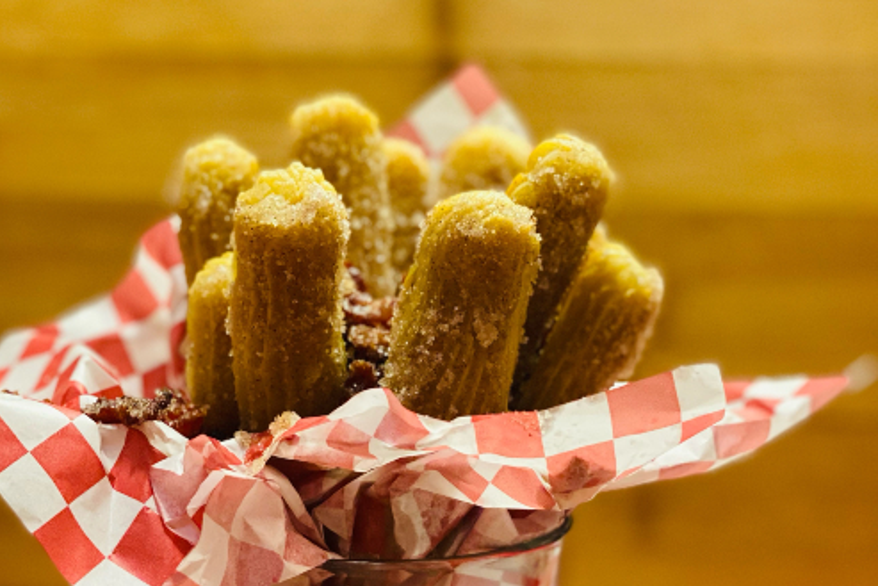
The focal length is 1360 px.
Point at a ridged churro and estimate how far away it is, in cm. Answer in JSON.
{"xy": [289, 298], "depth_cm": 28.8}
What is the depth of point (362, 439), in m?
0.279
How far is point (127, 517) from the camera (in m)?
0.293
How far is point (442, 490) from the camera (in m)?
0.285
